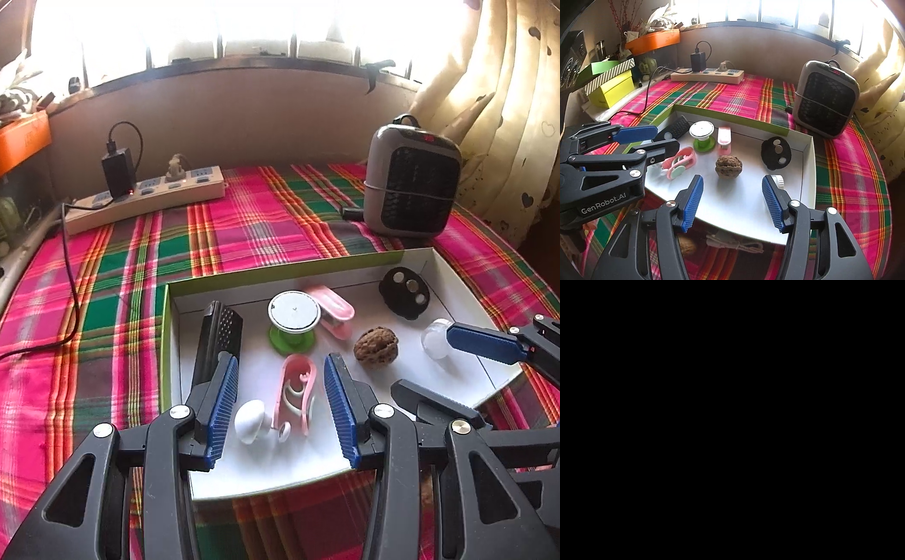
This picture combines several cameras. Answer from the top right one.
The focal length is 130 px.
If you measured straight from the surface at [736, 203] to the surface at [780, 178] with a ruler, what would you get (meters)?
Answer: About 0.056 m.
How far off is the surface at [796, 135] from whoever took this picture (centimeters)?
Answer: About 17.5 cm.
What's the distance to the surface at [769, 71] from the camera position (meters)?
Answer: About 0.444 m.
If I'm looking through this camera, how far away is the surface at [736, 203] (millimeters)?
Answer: About 140 mm.
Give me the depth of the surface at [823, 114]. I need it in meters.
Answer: About 0.187 m.
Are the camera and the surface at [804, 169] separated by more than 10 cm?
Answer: Yes.
